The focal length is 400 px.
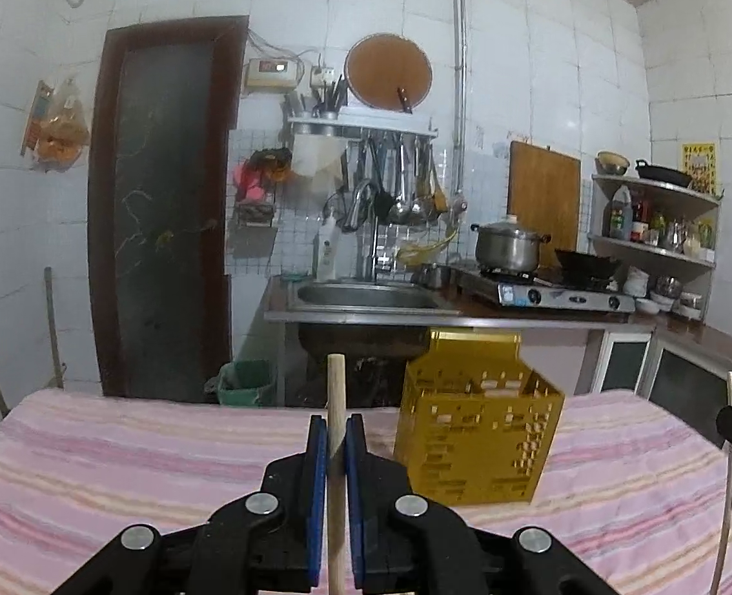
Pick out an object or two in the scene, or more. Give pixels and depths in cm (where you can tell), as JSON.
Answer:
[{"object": "pot", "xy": [510, 242], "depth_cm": 133.1}, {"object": "wooden chopstick", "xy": [335, 564]}, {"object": "pink striped cloth", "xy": [77, 500], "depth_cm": 27.2}, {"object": "sink counter", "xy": [367, 299]}, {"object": "dark door", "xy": [161, 209], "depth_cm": 146.9}, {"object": "yellow perforated utensil basket", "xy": [476, 435], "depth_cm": 34.1}]

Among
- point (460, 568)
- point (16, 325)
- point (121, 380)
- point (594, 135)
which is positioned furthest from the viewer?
point (594, 135)

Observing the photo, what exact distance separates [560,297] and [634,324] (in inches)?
15.69

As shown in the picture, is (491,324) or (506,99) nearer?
(491,324)

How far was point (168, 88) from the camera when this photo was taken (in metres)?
1.36

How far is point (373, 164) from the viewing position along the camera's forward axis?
4.986ft

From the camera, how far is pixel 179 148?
1.43 meters

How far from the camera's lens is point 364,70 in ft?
4.80

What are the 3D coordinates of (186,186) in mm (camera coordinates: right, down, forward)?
(-719, -468, 1467)

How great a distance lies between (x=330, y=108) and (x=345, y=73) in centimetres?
18.8

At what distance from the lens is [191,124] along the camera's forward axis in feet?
4.64

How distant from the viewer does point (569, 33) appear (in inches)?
63.35

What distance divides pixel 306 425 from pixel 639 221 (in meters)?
1.98

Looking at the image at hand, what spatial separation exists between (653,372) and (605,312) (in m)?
0.36

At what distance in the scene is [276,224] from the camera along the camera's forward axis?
154.5cm

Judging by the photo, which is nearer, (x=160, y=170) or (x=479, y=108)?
(x=160, y=170)

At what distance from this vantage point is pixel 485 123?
5.345 feet

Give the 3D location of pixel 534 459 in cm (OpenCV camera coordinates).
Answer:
(17.3, 15.8, 35.3)
